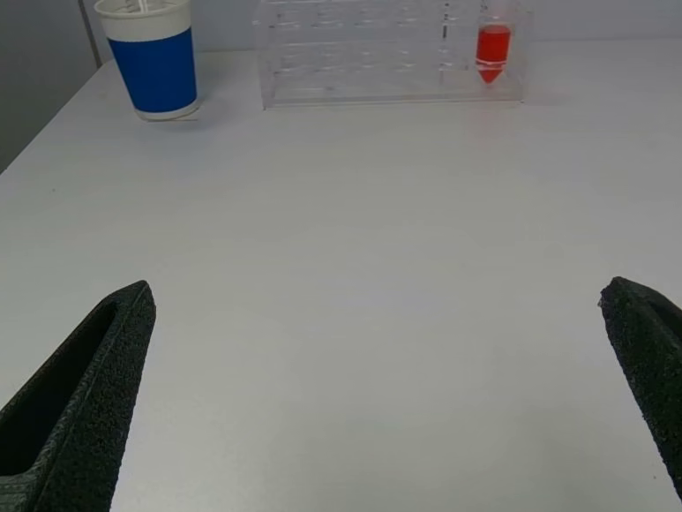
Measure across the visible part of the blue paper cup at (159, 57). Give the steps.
True size ≈ 6.4 cm
Opposite edges: (116, 61), (192, 55)
Apparent size = sqrt((192 - 116)^2 + (61 - 55)^2) = 76 px
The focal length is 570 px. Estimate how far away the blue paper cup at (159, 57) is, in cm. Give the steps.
Distance = focal length * true size / apparent size = 570 * 6.4 / 76 = 48.0 cm
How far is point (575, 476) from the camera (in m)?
0.233
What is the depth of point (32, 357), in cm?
29.6
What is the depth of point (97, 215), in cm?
39.5
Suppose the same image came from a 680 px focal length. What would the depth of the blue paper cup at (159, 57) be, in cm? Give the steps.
Distance = focal length * true size / apparent size = 680 * 6.4 / 76 = 57.3 cm
